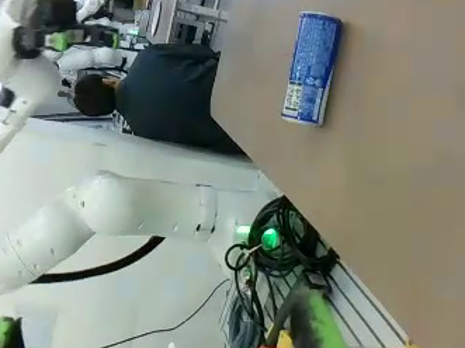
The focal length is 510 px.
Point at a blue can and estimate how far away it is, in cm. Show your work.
Location: (318, 44)
Edges: (290, 64), (332, 72)
Apparent size = √((332 − 290)² + (72 − 64)²) = 43 px
True size ≈ 5.2 cm
Distance = focal length × true size ÷ apparent size = 510 × 5.2 ÷ 43 = 61.7 cm
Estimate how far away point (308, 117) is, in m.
0.588
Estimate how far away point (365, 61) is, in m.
0.517
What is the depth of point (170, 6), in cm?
319.7
